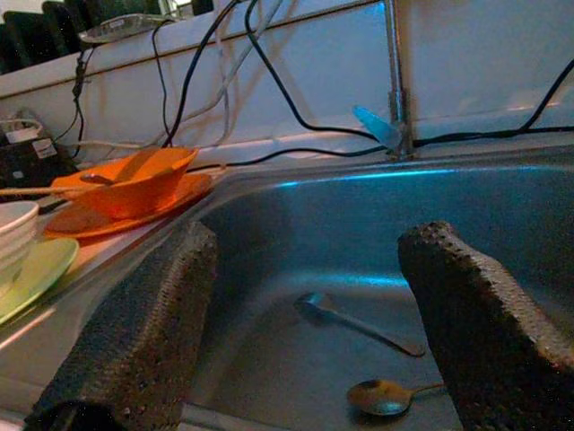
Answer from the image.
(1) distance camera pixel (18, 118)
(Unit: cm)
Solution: 77.9 cm
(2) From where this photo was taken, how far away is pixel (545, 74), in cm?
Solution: 43.9 cm
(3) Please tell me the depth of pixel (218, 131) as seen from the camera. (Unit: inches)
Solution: 25.0 in
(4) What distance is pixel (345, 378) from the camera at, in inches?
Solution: 16.0 in
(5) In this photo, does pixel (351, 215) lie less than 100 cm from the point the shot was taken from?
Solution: yes
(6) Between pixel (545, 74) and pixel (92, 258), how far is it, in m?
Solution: 0.581 m
